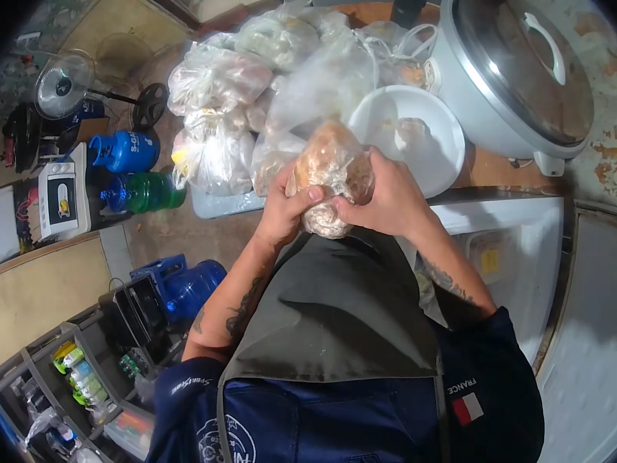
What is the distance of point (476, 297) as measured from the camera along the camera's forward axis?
269 millimetres

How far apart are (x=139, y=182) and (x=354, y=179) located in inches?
54.15

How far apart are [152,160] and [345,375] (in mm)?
2021

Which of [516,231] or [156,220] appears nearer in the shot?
[516,231]

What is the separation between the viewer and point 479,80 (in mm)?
272

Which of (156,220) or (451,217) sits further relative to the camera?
(156,220)

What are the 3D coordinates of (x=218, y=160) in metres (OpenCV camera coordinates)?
(-0.209, -0.166, 0.513)

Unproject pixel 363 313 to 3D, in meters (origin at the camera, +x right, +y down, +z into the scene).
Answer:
(0.058, 0.086, 0.238)

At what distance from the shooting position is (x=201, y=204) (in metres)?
0.665

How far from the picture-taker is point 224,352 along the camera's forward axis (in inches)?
11.48

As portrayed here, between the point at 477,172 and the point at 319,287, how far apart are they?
55.1 cm

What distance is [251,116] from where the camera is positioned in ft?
1.686

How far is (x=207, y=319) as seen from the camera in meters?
0.315

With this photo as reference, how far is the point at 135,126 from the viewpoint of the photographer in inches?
60.04

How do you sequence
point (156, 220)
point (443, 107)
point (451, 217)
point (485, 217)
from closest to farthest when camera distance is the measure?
point (443, 107) → point (451, 217) → point (485, 217) → point (156, 220)

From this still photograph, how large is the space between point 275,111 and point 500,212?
651mm

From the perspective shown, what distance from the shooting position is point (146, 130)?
4.823ft

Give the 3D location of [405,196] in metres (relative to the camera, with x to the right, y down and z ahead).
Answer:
(0.118, -0.044, 0.273)

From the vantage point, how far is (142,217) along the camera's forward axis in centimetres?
166.8

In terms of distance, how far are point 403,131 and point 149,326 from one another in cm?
154.6

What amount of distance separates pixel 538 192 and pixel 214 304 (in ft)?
3.697

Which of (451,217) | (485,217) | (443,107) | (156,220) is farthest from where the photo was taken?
(156,220)
